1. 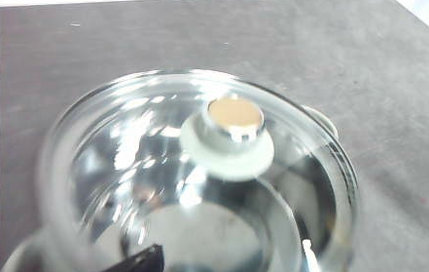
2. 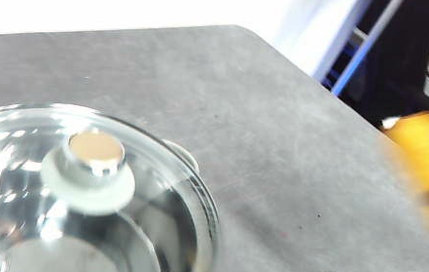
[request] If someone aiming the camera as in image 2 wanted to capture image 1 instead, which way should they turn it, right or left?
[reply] left
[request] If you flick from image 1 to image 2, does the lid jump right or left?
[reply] left
